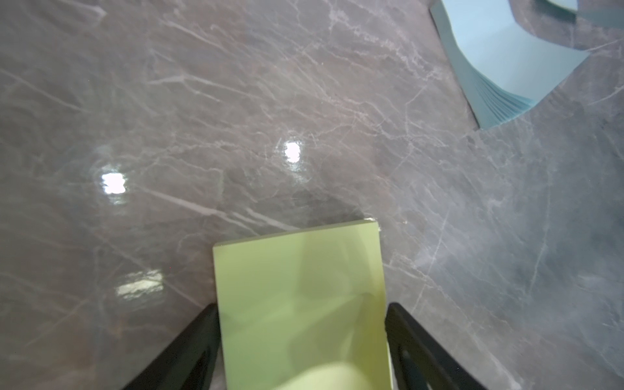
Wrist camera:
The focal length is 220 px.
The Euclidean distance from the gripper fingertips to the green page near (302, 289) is 13 mm.
